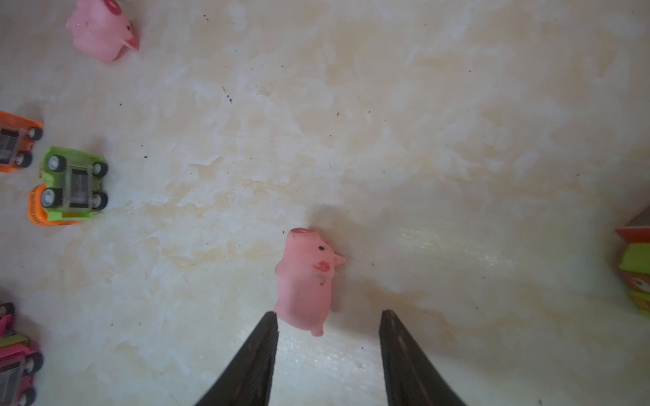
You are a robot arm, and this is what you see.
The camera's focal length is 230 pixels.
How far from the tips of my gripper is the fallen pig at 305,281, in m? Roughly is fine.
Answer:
Approx. 0.02m
